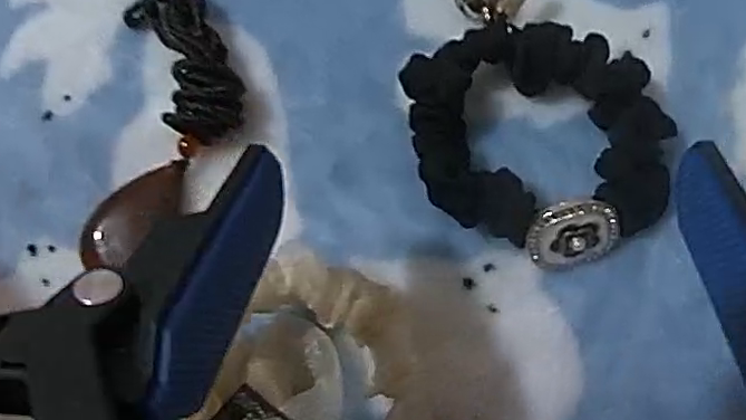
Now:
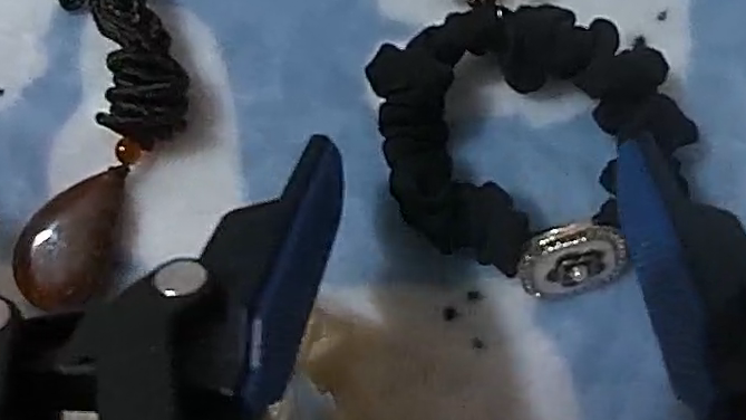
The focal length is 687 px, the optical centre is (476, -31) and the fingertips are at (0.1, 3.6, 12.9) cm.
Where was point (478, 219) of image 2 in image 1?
[494, 199]
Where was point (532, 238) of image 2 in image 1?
[538, 213]
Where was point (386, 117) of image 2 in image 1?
[416, 115]
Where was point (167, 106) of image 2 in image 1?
[227, 107]
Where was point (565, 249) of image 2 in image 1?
[565, 222]
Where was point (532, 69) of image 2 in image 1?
[537, 76]
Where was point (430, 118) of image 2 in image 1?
[452, 116]
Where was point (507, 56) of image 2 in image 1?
[516, 65]
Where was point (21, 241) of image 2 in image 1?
[87, 229]
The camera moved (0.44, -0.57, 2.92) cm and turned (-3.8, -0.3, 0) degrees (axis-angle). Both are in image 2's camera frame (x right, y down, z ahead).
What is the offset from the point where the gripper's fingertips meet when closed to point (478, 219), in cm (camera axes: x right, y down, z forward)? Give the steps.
Match in image 1: (494, 199)
Lens distortion: small
Corrected for the turn = (494, 199) rotated by (3.8, 0.3, 0) degrees = (497, 149)
Parallax in y = 149 - 219 = -70 px
Pixels from centre = 149 - (-31) = 180 px
Depth = (focal length * move down - pixels from centre * move ahead) / parallax = (687 * (-0.57) - 180 * 2.92) / (-70) = (-391.59 - 525.6) / (-70) = -917.19 / (-70) = 13.1 cm
Right of the camera: about 0.1 cm
Down from the camera: about 5.0 cm
Offset = (right, down, depth) - fingertips = (0.1, 5.0, 13.1) - (0.1, 3.6, 12.9) = (0.0, 1.4, 0.2) cm
Between the fingers? maybe
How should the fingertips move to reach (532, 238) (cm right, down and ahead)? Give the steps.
Match in image 1: (538, 213)
Lens distortion: significant, but it mostly cancels in the depth
Corrected for the turn = (538, 213) rotated by (3.8, 0.3, 0) degrees = (540, 163)
Parallax in y = 163 - 238 = -75 px
Pixels from centre = 163 - (-31) = 194 px
Depth = (focal length * move down - pixels from centre * move ahead) / parallax = (687 * (-0.57) - 194 * 2.92) / (-75) = (-391.59 - 566.48) / (-75) = -958.07 / (-75) = 12.8 cm
Right of the camera: about 1.1 cm
Down from the camera: about 5.3 cm
Offset = (right, down, depth) - fingertips = (1.1, 5.3, 12.8) - (0.1, 3.6, 12.9) = (1.0, 1.7, -0.1) cm
Between the fingers? maybe
